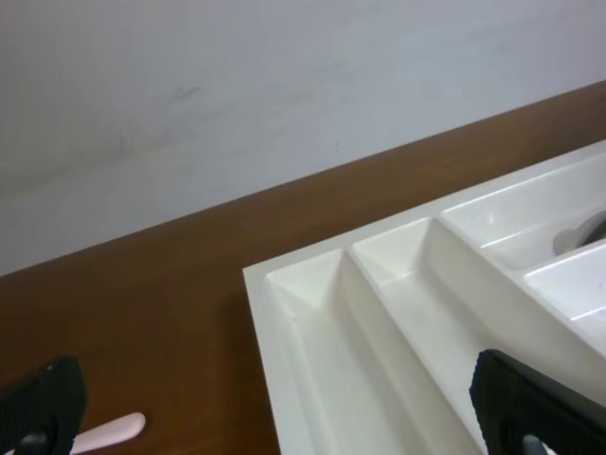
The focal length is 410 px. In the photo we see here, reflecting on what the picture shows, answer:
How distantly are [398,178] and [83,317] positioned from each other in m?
0.41

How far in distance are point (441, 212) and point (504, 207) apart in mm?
60

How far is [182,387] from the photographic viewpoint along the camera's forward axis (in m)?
0.33

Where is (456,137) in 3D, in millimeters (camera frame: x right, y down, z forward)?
(221, -131, 604)

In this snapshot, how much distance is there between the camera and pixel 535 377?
7.9 centimetres

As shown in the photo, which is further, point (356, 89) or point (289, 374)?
point (356, 89)

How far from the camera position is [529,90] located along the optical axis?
62.6 centimetres

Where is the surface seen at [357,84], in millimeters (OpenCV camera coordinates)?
(76, -200, 576)

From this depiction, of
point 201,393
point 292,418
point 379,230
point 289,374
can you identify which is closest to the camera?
point 292,418

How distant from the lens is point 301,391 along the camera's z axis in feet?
0.82

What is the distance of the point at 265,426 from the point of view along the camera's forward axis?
0.28 metres

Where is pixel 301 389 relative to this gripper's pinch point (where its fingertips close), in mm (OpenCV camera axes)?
(4, 67, 159)

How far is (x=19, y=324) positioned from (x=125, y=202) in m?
0.21

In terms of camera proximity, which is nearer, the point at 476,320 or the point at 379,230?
the point at 476,320

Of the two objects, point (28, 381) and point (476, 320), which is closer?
point (28, 381)

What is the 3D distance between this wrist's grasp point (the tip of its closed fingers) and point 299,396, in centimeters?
16.4

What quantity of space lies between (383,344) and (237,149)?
36.7 centimetres

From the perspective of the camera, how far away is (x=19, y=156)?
1.739ft

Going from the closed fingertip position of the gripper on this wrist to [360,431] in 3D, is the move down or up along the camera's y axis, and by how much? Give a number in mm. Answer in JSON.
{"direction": "down", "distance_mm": 100}

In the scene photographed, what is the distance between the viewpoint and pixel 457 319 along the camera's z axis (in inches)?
12.88

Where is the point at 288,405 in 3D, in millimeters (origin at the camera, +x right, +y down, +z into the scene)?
(-8, 101, 233)

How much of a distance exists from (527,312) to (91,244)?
570mm

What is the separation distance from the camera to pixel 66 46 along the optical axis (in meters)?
0.49

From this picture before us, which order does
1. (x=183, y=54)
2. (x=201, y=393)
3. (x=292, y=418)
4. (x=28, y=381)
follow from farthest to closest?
(x=183, y=54), (x=201, y=393), (x=292, y=418), (x=28, y=381)

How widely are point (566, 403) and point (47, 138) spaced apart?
2.022 feet

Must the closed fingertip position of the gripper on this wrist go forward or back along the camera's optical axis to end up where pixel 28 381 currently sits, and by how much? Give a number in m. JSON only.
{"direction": "back", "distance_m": 0.021}

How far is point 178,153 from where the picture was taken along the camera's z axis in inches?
22.42
